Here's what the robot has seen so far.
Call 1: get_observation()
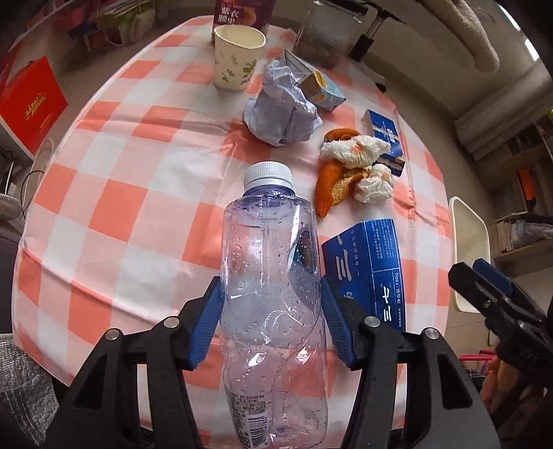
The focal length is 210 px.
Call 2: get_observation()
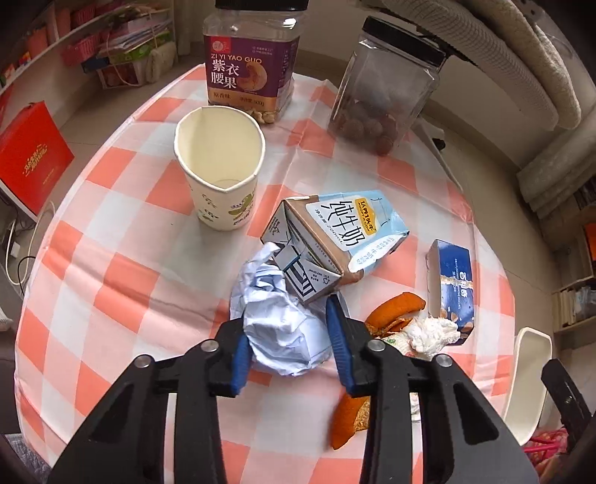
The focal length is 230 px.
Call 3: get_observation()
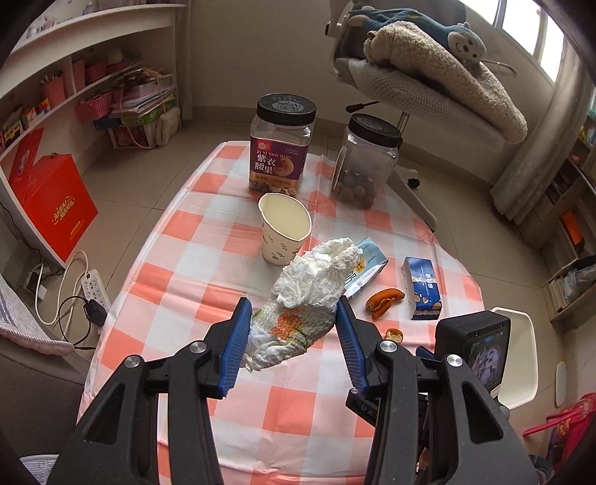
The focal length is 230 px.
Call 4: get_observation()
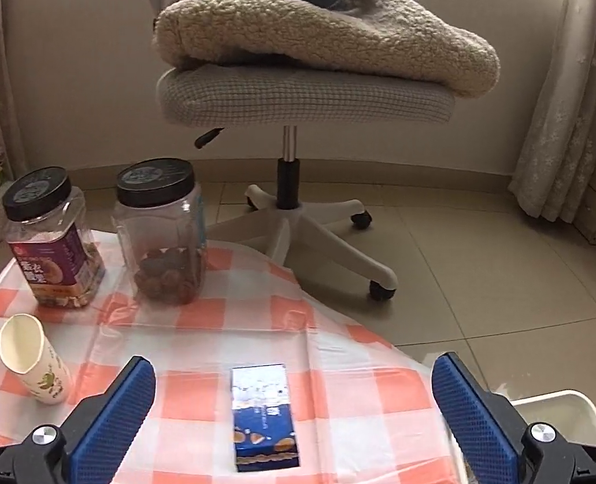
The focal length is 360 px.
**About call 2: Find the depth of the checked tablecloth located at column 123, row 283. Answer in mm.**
approximately 156 mm

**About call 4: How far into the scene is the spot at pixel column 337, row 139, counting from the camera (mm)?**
approximately 1270 mm

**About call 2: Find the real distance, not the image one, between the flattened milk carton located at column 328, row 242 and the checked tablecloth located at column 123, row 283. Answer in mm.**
approximately 173 mm

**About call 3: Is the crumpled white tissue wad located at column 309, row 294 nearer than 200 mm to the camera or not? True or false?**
true

